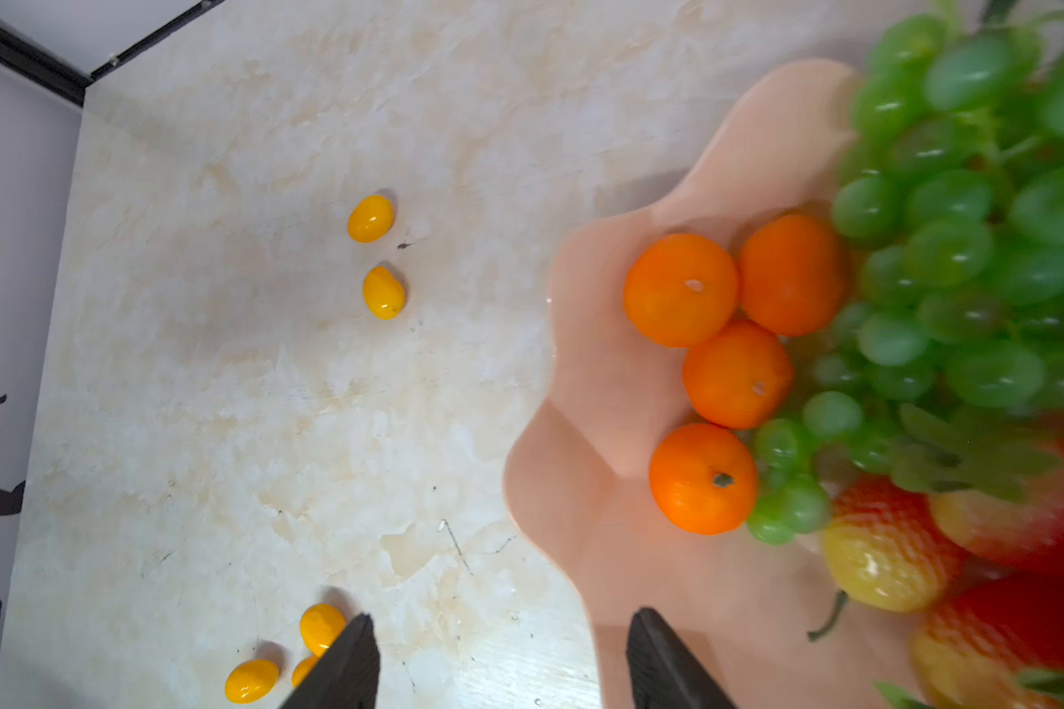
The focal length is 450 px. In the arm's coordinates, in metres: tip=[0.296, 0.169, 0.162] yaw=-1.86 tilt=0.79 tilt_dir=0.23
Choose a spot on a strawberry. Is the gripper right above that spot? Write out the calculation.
Strawberry: at (1001, 628)
Where the gripper would land: (625, 564)
Error right in the picture ≈ 0.115 m
Error up in the picture ≈ -0.008 m
Picture right, in the arm's axes = (cos(yaw), sin(yaw)) = (cos(-1.86), sin(-1.86)) = (-0.285, -0.958)
Picture up, in the arm's axes = (-sin(yaw), cos(yaw)) = (0.958, -0.285)
Move = error right × picture right + error up × picture up = 0.115 × (-0.285, -0.958) + (-0.008) × (0.958, -0.285) = (-0.040, -0.108) m
Goal = tip + move = (0.296, 0.169) + (-0.040, -0.108) = (0.256, 0.061) m
Length of the move = √((-0.040)² + (-0.108)²) = 0.115 m
Lined up (within 0.02 m)? 0.115 ≥ 0.02, so no
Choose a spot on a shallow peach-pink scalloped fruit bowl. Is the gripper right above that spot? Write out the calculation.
Shallow peach-pink scalloped fruit bowl: at (735, 592)
Where the gripper would land: (625, 564)
Error right in the picture ≈ 0.042 m
Error up in the picture ≈ -0.011 m
Picture right, in the arm's axes = (cos(yaw), sin(yaw)) = (cos(-1.86), sin(-1.86)) = (-0.285, -0.958)
Picture up, in the arm's axes = (-sin(yaw), cos(yaw)) = (0.958, -0.285)
Move = error right × picture right + error up × picture up = 0.042 × (-0.285, -0.958) + (-0.011) × (0.958, -0.285) = (-0.023, -0.037) m
Goal = tip + move = (0.296, 0.169) + (-0.023, -0.037) = (0.273, 0.132) m
Length of the move = √((-0.023)² + (-0.037)²) = 0.044 m
Lined up (within 0.02 m)? 0.044 ≥ 0.02, so no
